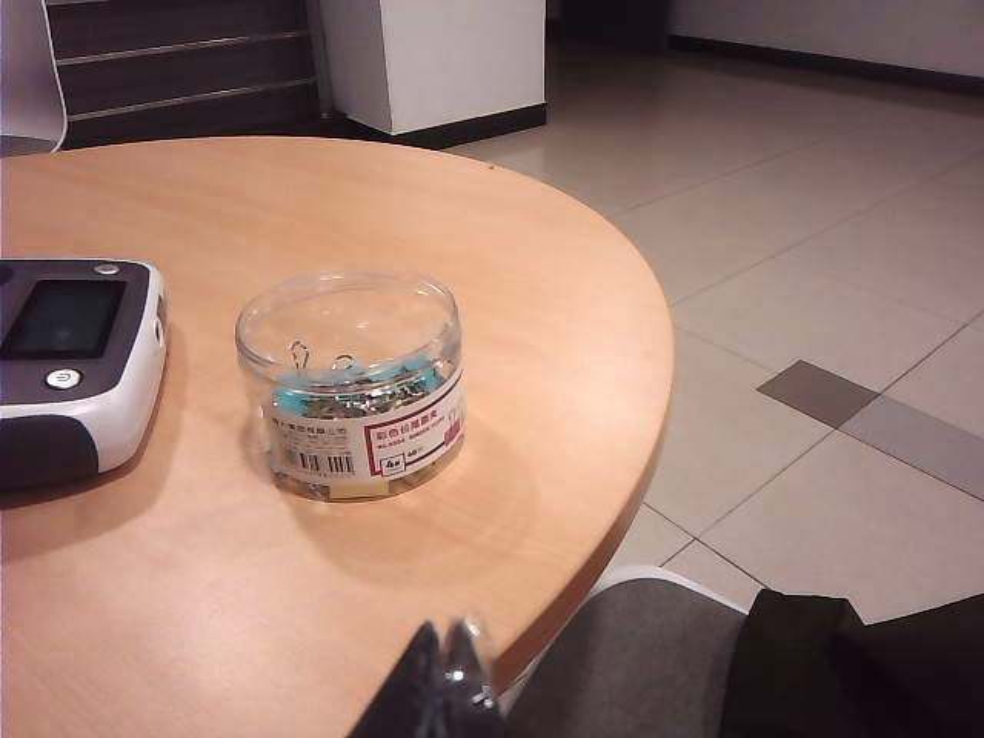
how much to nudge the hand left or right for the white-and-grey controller 18.7cm to the left to line up with the white-and-grey controller.
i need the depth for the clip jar 28.0cm or so.
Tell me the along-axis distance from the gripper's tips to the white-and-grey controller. 20.0cm from the fingertips.
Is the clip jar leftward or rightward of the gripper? Left!
